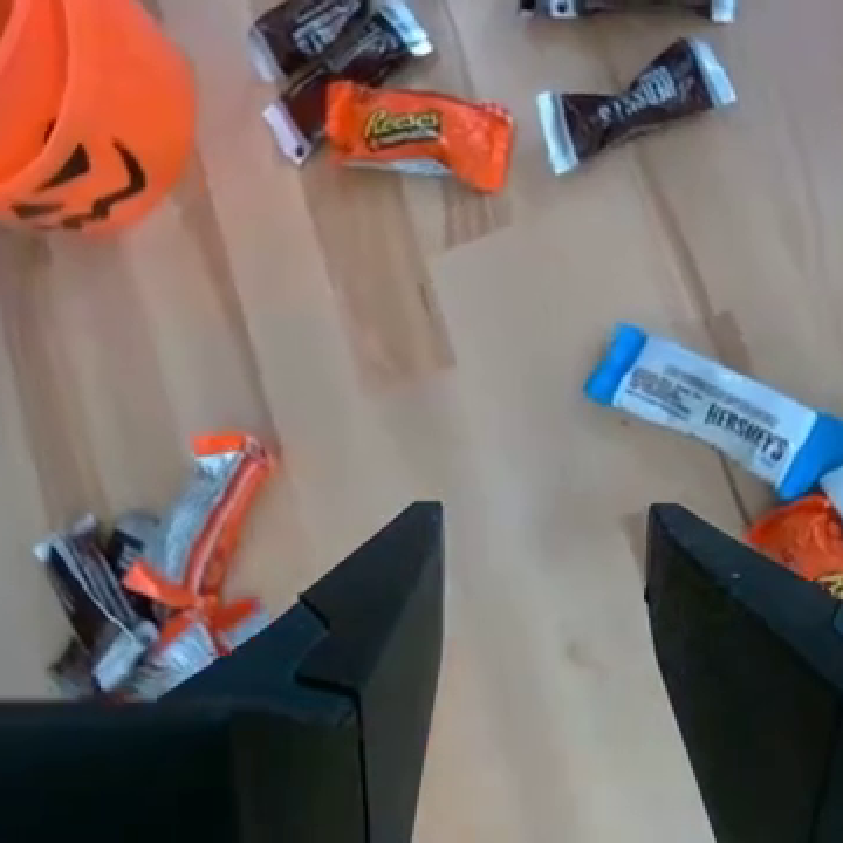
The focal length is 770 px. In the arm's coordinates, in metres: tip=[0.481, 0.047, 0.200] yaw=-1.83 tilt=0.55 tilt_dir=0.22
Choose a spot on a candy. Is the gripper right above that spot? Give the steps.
Candy: at (724, 420)
Spot straight below the gripper: (654, 522)
Error right in the image: about 0.027 m
Error up in the image: about 0.037 m
Image right, in the arm's axes = (cos(yaw), sin(yaw)) = (cos(-1.83), sin(-1.83)) = (-0.256, -0.967)
Image up, in the arm's axes = (-sin(yaw), cos(yaw)) = (0.967, -0.256)
Move = error right * image right + error up * image up = 0.027 * (-0.256, -0.967) + 0.037 * (0.967, -0.256) = (0.029, -0.036) m
Goal = tip + move = (0.481, 0.047) + (0.029, -0.036) = (0.510, 0.011) m
Length of the move = sqrt(0.029^2 + (-0.036)^2) = 0.046 m
Lined up (within 0.02 m)? 0.046 >= 0.02, so no
